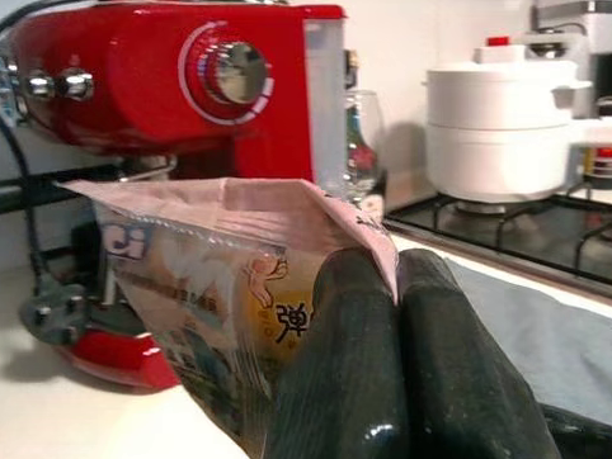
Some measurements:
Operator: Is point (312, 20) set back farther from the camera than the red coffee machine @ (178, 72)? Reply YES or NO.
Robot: YES
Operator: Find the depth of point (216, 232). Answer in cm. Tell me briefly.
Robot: From the lens, point (216, 232) is about 13.3 cm away.
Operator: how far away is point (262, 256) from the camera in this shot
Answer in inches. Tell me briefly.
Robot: From where the picture was taken, point (262, 256) is about 4.9 in away.
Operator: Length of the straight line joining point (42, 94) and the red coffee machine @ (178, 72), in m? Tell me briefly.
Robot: The distance separating point (42, 94) and the red coffee machine @ (178, 72) is roughly 0.087 m.
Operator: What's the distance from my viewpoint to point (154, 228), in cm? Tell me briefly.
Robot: Point (154, 228) sits 14.7 cm from the camera.
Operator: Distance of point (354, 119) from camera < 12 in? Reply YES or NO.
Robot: NO
